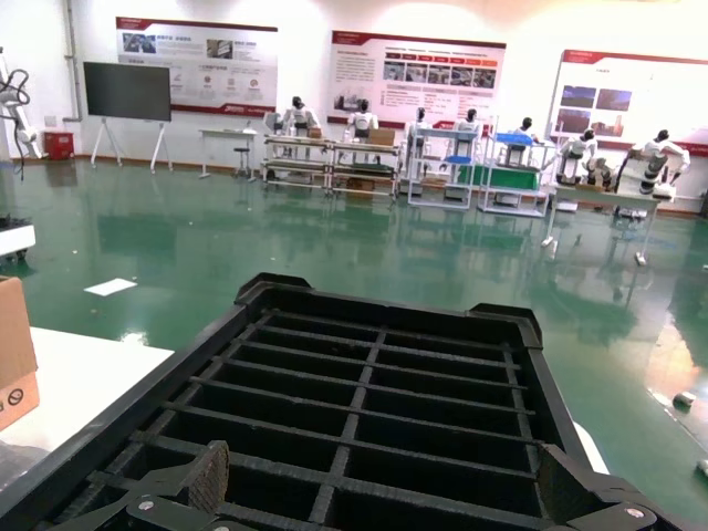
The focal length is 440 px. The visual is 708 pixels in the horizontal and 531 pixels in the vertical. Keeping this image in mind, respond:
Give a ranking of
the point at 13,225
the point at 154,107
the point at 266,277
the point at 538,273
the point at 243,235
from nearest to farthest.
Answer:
the point at 266,277 < the point at 13,225 < the point at 538,273 < the point at 243,235 < the point at 154,107

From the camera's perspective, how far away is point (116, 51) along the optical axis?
7.019 metres

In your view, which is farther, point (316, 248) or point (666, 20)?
point (666, 20)

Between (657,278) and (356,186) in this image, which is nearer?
(657,278)

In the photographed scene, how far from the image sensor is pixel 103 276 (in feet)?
9.485

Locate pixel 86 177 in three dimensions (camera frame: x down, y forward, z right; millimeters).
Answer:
(-1391, 6576, -4126)

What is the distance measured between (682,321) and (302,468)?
141.21 inches

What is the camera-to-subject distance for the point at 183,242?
3820 mm

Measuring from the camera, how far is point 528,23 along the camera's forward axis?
621.8cm

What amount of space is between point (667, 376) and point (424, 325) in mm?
2343

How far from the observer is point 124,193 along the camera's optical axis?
5670 millimetres

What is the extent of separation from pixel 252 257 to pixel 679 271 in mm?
4171

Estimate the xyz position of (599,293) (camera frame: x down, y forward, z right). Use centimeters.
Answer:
(20.4, 345.5, 194.7)

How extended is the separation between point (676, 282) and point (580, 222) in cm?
276.1

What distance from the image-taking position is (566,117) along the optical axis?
6.295 metres

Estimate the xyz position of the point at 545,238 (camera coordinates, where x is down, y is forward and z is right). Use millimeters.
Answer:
(-366, 5272, 2312)

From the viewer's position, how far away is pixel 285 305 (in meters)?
0.535

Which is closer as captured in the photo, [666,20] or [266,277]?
[266,277]

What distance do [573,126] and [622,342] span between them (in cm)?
477.2

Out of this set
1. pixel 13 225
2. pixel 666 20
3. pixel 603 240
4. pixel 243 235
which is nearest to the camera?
pixel 13 225

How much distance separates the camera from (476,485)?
306 millimetres

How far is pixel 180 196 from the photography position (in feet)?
19.120

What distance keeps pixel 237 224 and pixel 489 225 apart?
3251 mm
